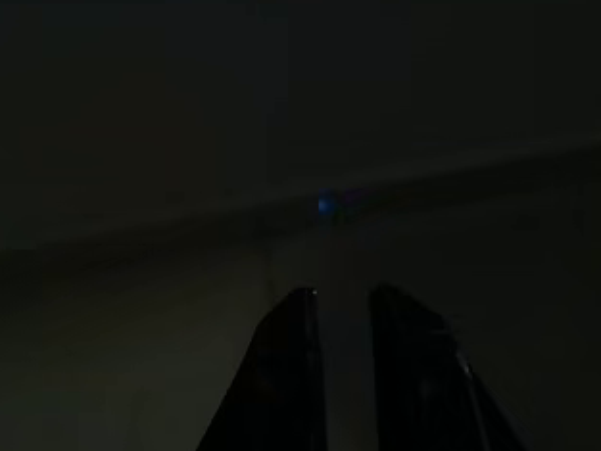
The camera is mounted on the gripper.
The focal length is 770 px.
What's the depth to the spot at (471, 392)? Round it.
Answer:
3 inches
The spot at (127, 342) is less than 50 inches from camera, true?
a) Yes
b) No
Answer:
a)
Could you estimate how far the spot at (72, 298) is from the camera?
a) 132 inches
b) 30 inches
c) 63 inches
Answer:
b)
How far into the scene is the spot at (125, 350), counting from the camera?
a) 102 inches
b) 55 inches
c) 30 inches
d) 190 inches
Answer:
c)
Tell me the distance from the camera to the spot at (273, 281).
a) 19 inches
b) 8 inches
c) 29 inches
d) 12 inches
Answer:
c)
